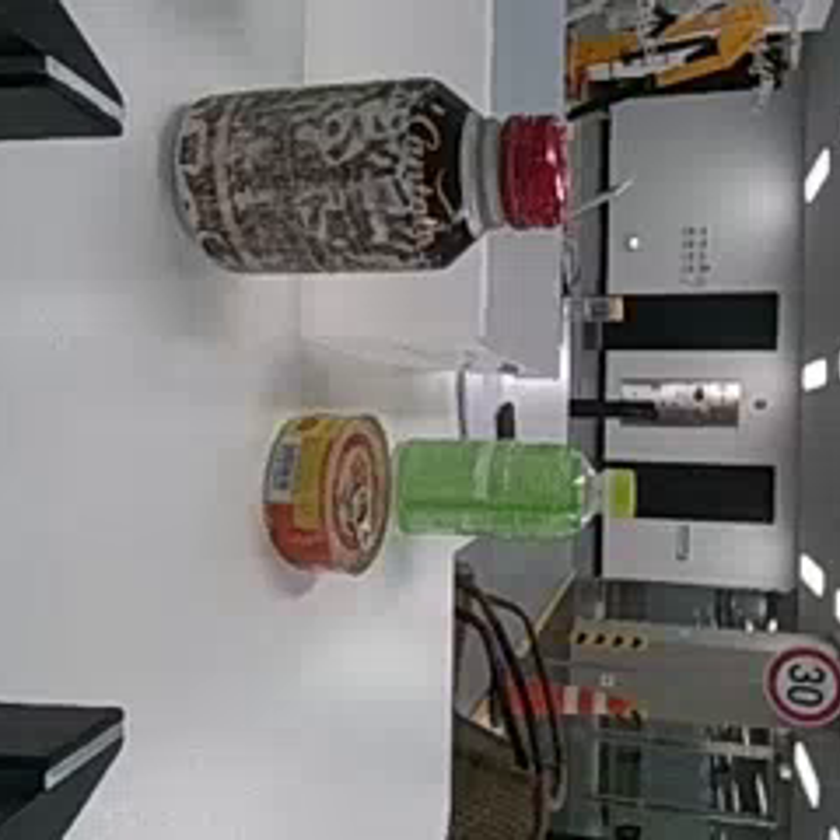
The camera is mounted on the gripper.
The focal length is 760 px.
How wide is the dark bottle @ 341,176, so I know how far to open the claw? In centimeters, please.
~6.0 cm
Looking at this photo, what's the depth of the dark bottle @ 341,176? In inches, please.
~9.7 in
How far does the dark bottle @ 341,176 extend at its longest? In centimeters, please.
~13.3 cm
